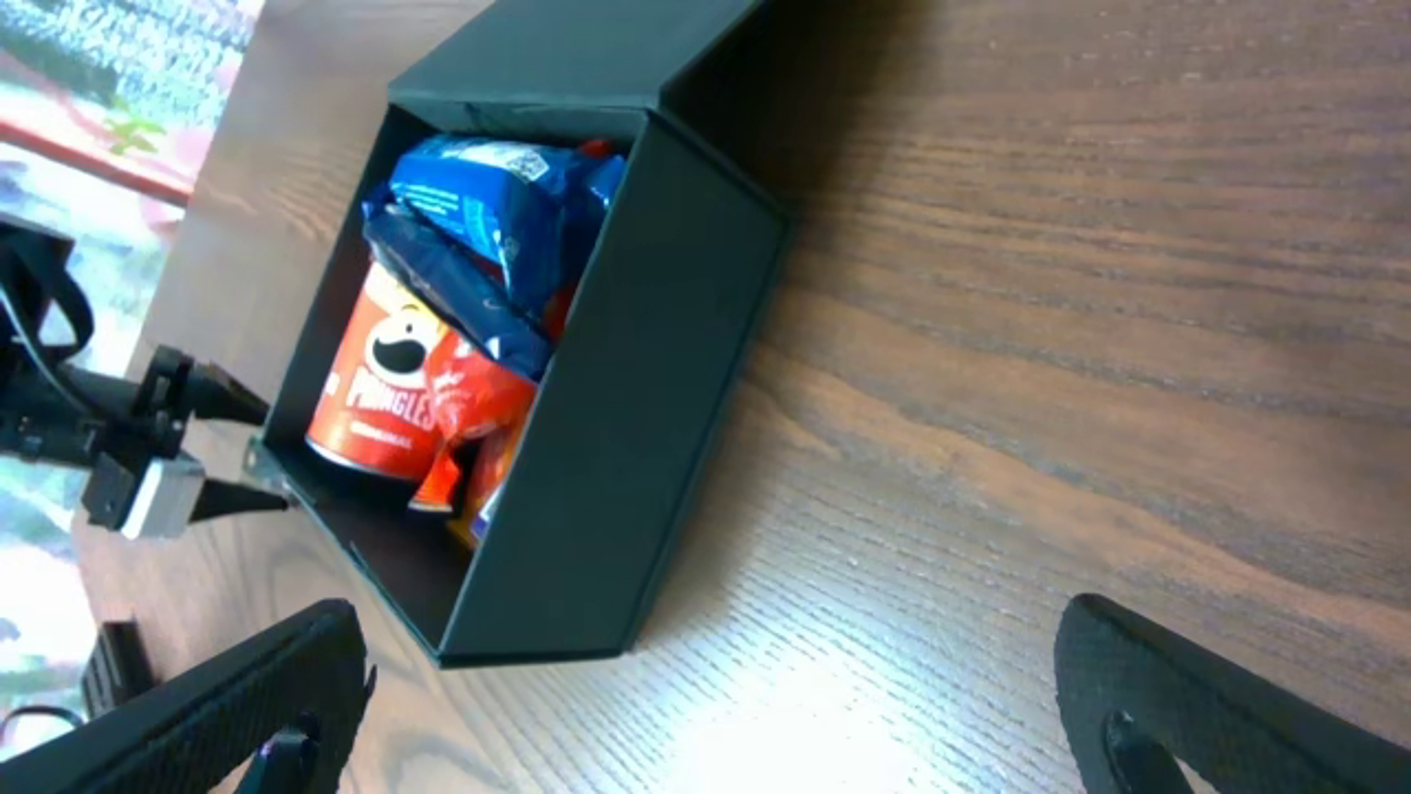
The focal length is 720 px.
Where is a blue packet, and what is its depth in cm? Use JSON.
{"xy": [428, 263], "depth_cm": 25.6}
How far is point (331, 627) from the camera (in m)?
0.09
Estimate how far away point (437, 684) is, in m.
0.34
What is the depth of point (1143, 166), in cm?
19.7
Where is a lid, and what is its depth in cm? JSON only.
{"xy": [580, 54], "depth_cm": 25.8}
